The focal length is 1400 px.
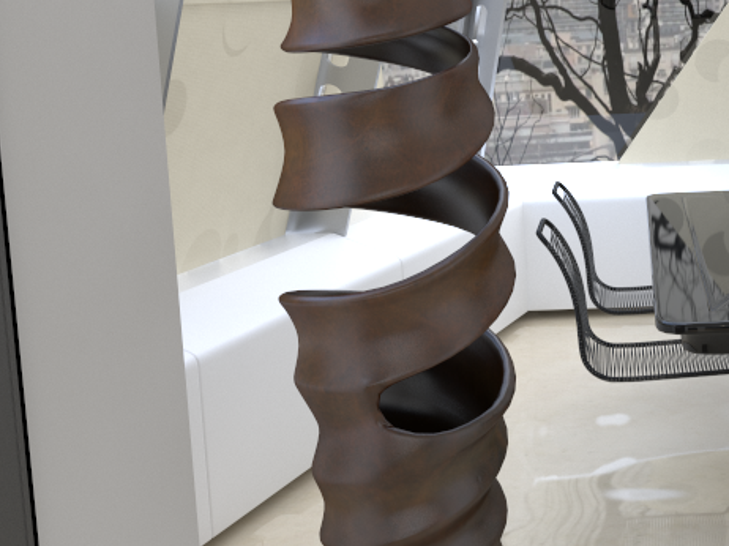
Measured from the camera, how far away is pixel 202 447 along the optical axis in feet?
14.4

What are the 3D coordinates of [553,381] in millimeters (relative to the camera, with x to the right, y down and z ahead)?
(817, 469, 6064)

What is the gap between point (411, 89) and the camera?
8.77 ft

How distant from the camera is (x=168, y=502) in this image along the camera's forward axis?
2.44 meters

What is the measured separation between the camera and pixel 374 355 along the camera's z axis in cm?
276

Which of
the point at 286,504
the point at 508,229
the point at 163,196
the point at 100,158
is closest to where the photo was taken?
the point at 100,158

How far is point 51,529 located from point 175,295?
18.0 inches

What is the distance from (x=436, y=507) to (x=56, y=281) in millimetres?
1020

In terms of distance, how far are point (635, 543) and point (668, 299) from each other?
772 mm

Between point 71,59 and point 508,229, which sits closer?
point 71,59

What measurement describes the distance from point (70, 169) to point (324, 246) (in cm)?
348

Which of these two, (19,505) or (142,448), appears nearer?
(19,505)

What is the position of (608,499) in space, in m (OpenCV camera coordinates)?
(0.80, 0.75, 4.62)

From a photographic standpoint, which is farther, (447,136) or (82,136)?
(447,136)

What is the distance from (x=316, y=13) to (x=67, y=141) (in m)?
0.73

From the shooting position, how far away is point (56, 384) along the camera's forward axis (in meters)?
2.16

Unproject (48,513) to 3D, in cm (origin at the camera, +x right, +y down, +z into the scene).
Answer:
(-46, 35, 215)

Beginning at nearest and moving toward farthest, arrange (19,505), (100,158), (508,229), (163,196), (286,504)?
(19,505), (100,158), (163,196), (286,504), (508,229)

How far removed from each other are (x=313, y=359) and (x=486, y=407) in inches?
17.8

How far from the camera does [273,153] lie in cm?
555

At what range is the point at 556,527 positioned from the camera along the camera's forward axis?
4423 millimetres

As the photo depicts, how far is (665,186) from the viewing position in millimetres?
7010

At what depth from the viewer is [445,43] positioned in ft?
9.72
